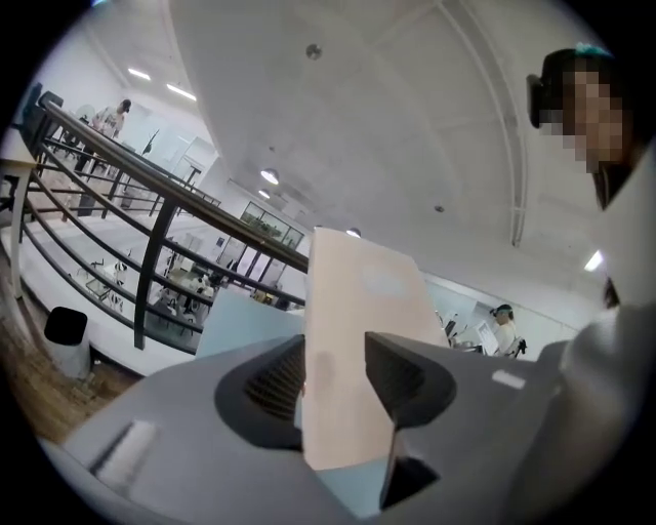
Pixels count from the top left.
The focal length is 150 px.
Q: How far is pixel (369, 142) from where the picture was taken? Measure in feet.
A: 8.0 feet.
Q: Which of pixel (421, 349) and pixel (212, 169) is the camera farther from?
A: Pixel (212, 169).
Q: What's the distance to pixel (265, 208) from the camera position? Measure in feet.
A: 19.6 feet.
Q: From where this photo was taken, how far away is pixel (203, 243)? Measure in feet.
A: 16.4 feet.
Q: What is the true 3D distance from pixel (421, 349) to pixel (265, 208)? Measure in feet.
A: 22.5 feet.
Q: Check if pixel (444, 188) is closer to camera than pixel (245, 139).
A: Yes.
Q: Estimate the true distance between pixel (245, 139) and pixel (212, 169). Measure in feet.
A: 4.3 feet.
